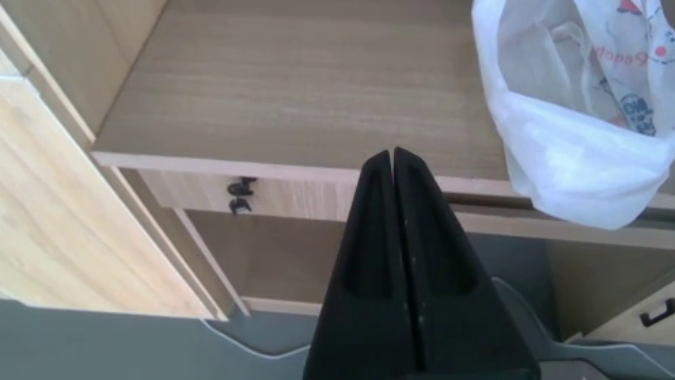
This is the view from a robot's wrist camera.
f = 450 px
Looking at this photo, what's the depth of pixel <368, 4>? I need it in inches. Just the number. 26.2
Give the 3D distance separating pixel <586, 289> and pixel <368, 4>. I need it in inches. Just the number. 29.6
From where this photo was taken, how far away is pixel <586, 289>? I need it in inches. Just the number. 37.6
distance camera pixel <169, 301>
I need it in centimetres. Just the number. 97.3
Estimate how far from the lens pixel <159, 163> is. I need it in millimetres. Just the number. 519
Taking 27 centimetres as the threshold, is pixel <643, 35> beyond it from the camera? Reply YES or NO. YES.
